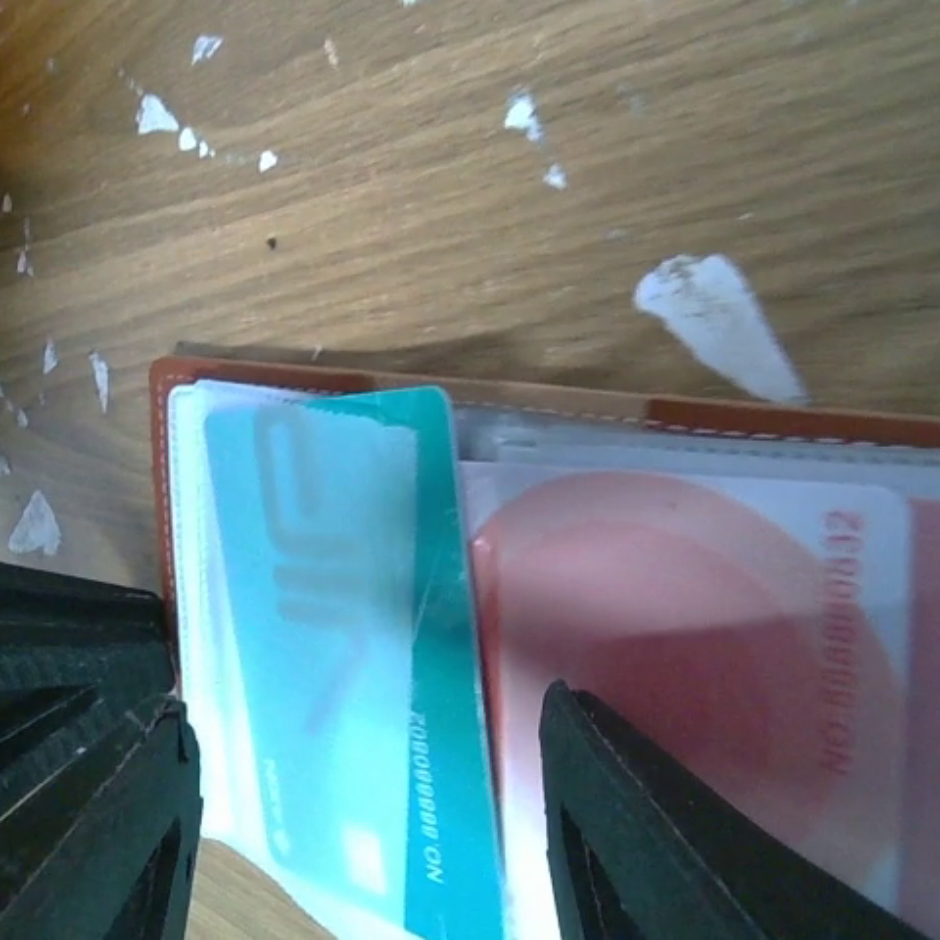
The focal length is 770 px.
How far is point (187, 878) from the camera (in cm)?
9.3
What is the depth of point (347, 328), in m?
0.12
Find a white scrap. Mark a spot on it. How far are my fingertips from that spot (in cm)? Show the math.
Where the fingertips would meet: pixel (371, 736), depth ≈ 9.6 cm
White scrap: pixel (702, 298), depth ≈ 8.8 cm
Forward = object depth - fingertip depth = 8.8 - 9.6 = -0.8 cm
Right of the fingertips ≈ 3.8 cm
Down from the fingertips ≈ -5.3 cm
Distance = √(forward² + right² + down²) = √((-0.8)² + 3.8² + (-5.3)²) = 6.6 cm
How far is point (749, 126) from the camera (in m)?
0.08
